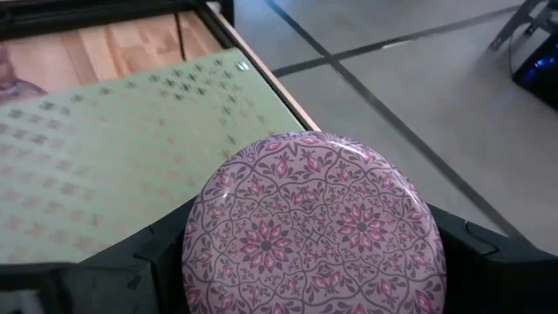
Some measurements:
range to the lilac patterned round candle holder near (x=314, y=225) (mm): 67
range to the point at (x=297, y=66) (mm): 1814
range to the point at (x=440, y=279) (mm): 63
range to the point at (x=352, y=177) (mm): 71
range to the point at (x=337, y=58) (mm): 1920
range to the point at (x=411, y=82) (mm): 1856
